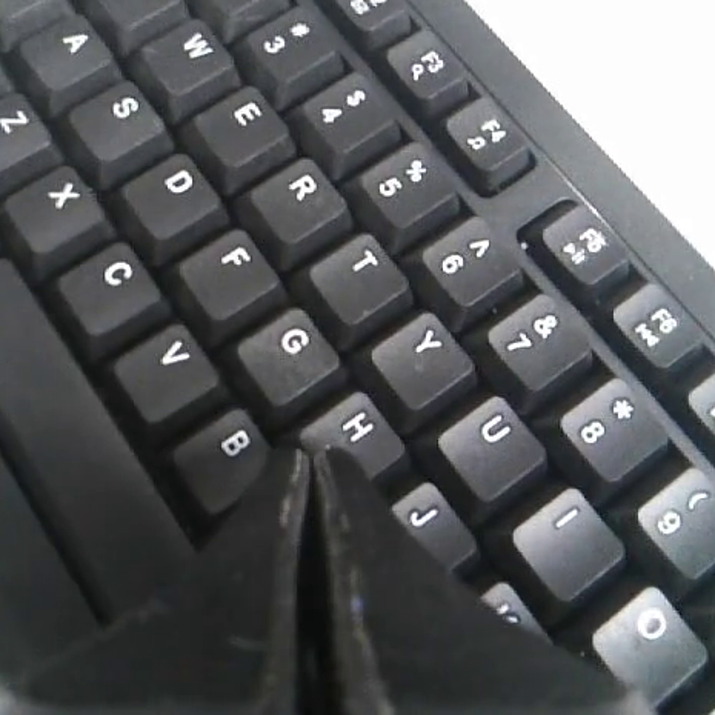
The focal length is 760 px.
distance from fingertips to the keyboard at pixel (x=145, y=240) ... 6.2 centimeters.
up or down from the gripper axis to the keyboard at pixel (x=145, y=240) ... Up.
